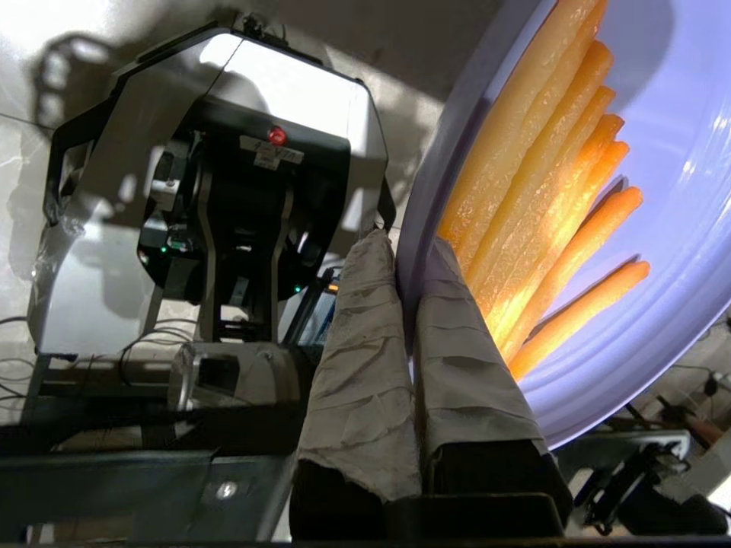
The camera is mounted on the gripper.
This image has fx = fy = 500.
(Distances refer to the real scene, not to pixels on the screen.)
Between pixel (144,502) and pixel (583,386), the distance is 24.0 cm.
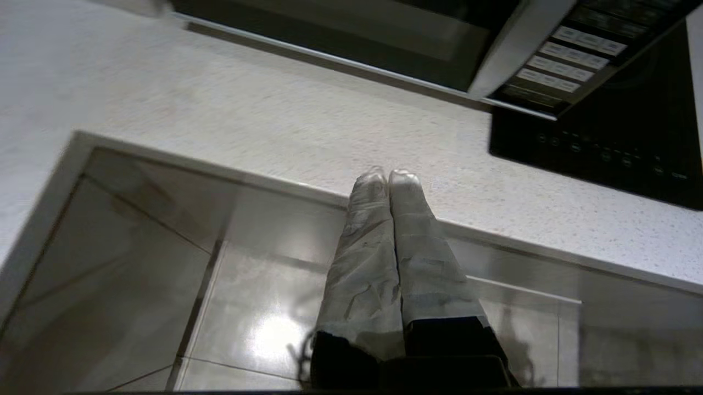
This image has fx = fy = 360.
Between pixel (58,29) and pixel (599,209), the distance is 72.3 cm.
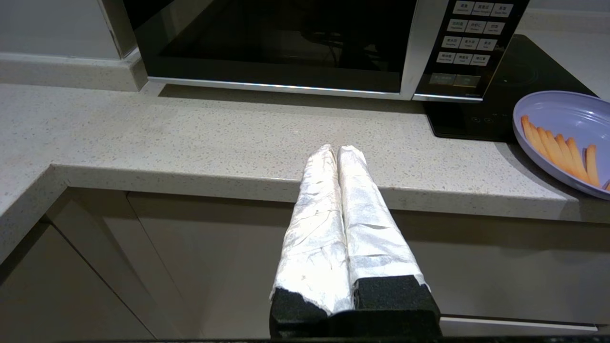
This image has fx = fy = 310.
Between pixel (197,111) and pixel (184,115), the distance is 1.9 cm.
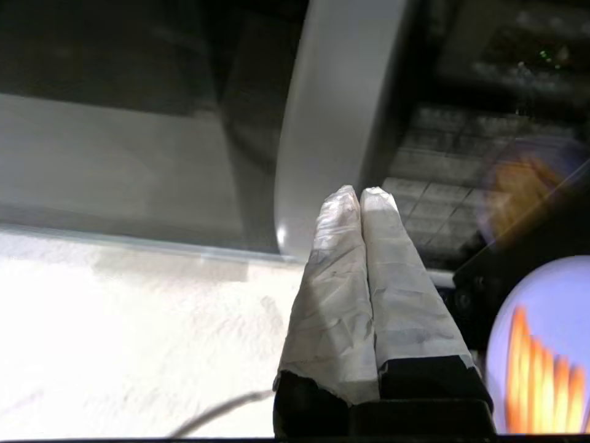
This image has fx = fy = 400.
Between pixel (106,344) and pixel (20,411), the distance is 7.1 cm.
